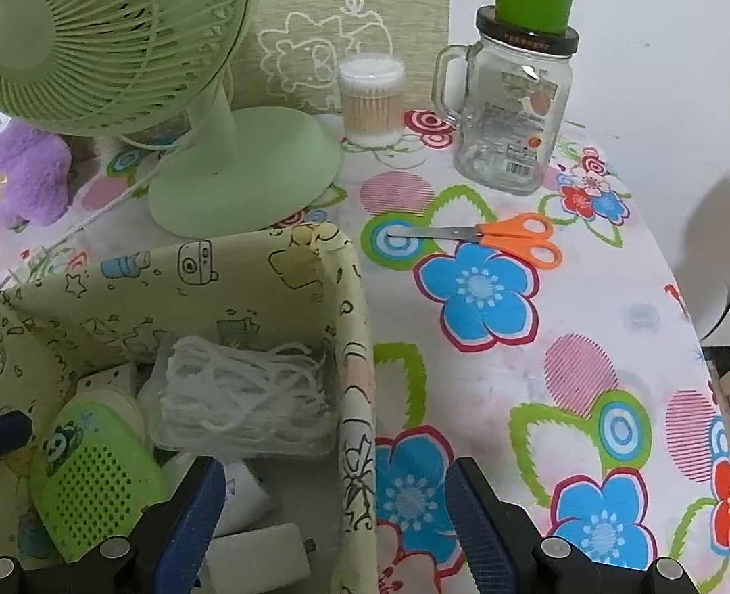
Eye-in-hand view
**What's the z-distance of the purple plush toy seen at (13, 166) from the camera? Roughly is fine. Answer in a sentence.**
In this image, the depth of the purple plush toy seen at (13, 166) is roughly 28 cm.

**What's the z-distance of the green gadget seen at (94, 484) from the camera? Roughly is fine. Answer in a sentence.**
In this image, the depth of the green gadget seen at (94, 484) is roughly 15 cm.

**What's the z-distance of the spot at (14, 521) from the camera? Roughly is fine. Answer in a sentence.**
In this image, the depth of the spot at (14, 521) is roughly 13 cm.

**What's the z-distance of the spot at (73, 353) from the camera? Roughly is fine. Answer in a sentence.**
In this image, the depth of the spot at (73, 353) is roughly 20 cm.

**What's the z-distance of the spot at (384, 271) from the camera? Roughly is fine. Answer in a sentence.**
In this image, the depth of the spot at (384, 271) is roughly 28 cm.

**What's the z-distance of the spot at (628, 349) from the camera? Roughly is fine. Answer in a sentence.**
In this image, the depth of the spot at (628, 349) is roughly 24 cm.

